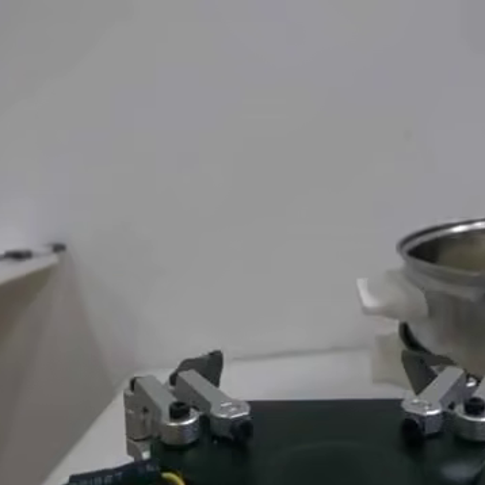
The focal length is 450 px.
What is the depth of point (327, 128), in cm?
65.3
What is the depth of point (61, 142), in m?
0.668
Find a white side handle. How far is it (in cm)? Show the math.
Pixel: (389, 297)
Edge pixels: (361, 302), (420, 291)
Size in pixels = √((420 − 361)² + (302 − 291)²) = 60 px
True size ≈ 4.2 cm
Depth = focal length × true size / size in pixels = 450 × 4.2 / 60 = 31.5 cm
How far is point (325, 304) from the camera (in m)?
0.702
